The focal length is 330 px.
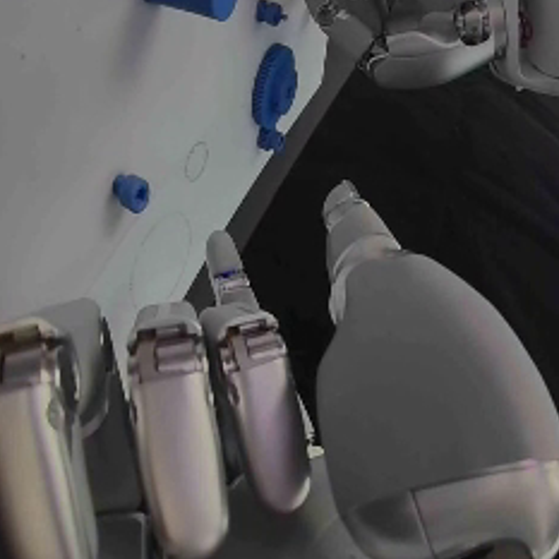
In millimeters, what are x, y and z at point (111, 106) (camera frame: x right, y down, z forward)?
(-71, -56, 118)

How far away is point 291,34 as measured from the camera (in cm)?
26.6

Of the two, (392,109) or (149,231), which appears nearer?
(149,231)

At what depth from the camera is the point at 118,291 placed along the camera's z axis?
0.185 metres

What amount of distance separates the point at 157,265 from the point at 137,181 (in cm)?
9.0

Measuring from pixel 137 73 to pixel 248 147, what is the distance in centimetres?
16.3

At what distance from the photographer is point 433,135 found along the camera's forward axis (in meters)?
0.924

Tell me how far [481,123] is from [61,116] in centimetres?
129.0

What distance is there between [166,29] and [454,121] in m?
1.135

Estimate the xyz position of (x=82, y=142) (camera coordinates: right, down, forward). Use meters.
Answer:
(-0.079, -0.042, 0.112)

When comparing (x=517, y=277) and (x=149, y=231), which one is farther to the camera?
(x=517, y=277)

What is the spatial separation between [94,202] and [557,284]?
1.074m

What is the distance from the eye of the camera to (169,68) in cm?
14.2

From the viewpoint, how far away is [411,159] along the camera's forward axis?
2.841 feet

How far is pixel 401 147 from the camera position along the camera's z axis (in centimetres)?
88.3

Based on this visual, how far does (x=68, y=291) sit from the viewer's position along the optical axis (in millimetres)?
130

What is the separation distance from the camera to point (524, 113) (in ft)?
3.569

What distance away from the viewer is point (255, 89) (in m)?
0.247

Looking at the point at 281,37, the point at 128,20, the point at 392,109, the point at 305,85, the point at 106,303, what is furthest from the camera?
the point at 392,109

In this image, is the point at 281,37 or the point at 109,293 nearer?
the point at 109,293

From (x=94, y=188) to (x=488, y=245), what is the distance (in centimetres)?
90.4

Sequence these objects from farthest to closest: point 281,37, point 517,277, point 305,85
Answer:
point 517,277, point 305,85, point 281,37

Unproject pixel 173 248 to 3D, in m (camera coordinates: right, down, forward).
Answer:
(-0.077, -0.018, 0.230)
